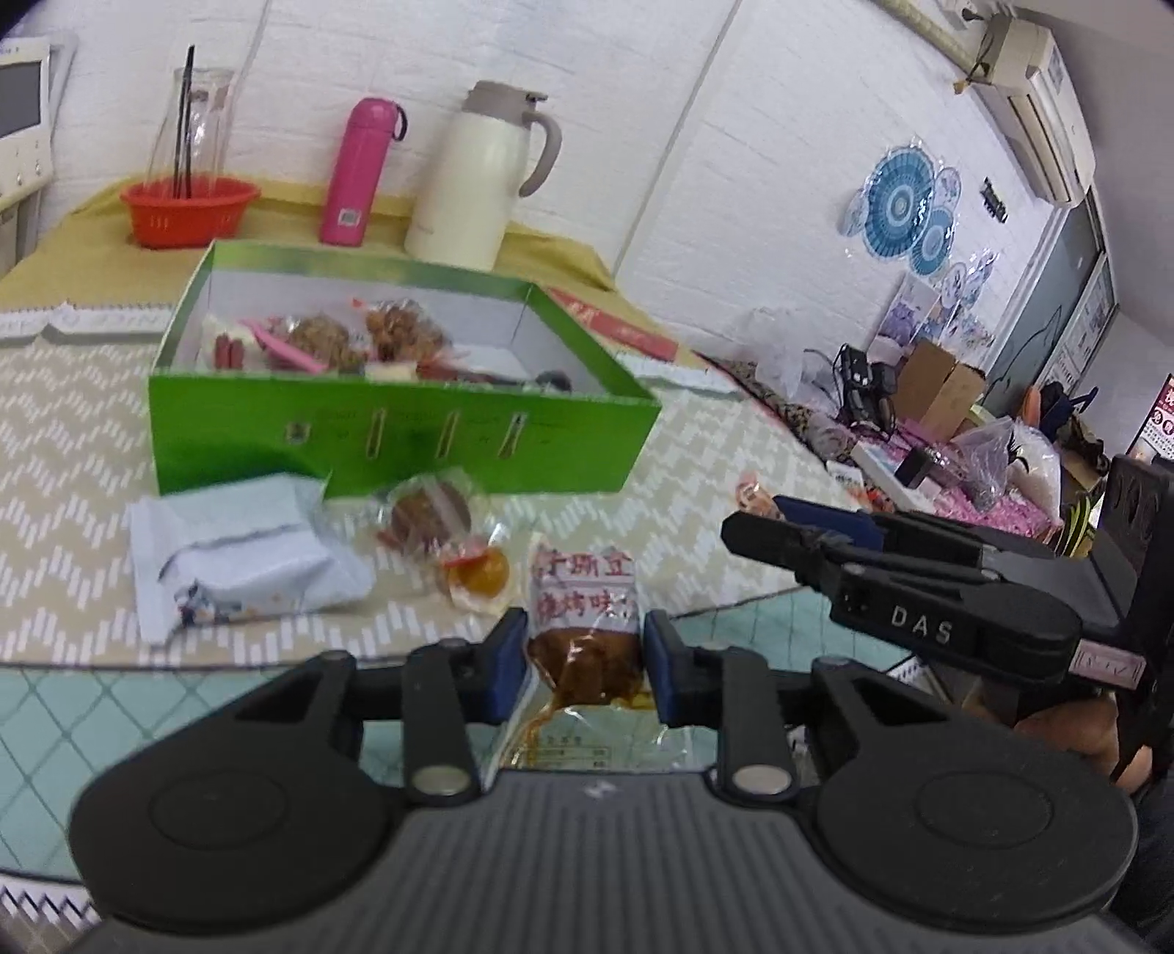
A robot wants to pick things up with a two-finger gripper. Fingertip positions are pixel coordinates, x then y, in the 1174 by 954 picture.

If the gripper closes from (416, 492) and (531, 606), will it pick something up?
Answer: No

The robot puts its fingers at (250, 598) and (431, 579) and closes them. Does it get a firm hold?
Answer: No

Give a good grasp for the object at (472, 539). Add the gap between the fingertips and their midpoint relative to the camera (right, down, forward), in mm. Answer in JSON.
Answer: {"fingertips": [[376, 556], [503, 540]], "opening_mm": 65, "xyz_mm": [-75, 28, 243]}

